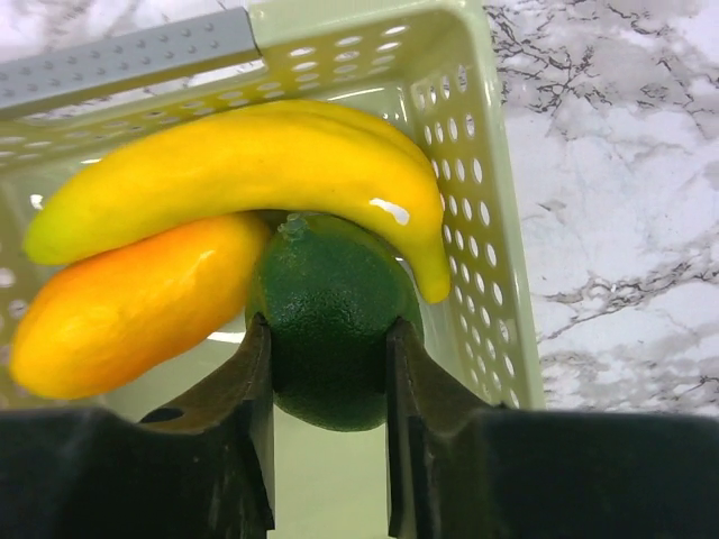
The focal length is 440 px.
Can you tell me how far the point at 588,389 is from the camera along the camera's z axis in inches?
10.06

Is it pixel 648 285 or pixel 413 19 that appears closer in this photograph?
pixel 413 19

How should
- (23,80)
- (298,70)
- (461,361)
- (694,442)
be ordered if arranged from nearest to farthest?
(694,442) < (23,80) < (298,70) < (461,361)

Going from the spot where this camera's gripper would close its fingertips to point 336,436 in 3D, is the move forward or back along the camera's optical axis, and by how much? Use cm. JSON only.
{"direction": "forward", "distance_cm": 9.5}

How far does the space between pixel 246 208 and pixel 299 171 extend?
24 mm

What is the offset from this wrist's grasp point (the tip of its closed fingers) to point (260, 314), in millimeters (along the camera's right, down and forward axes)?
(-26, -6, -14)

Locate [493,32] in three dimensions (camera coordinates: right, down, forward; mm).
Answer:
(61, -112, 202)

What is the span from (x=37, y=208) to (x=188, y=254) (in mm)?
99

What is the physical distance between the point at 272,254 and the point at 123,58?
68mm

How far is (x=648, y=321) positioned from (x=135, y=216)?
0.264m

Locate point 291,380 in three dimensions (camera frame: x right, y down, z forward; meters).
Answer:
(-0.019, 0.028, 0.114)

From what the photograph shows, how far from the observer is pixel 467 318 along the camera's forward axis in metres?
0.203

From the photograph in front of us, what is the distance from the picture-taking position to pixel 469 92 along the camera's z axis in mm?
137

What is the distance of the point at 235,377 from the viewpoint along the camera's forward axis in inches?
3.63

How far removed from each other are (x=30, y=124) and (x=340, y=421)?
0.451ft

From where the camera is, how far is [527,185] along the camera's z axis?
0.222 m

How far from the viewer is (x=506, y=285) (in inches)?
5.84

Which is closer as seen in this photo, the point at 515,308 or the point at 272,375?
the point at 272,375

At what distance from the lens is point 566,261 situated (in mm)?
234

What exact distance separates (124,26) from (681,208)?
0.939 ft

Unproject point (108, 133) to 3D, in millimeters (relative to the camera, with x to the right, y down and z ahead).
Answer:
(-99, -55, 170)

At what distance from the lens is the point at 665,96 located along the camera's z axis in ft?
0.711

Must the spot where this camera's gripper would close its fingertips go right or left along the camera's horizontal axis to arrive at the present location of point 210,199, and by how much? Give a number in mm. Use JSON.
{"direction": "left", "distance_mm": 44}

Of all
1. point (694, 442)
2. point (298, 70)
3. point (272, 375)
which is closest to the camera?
point (694, 442)

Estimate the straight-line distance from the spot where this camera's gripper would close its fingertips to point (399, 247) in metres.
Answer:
0.040

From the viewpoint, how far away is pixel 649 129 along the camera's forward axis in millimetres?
220

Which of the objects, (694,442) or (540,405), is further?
(540,405)
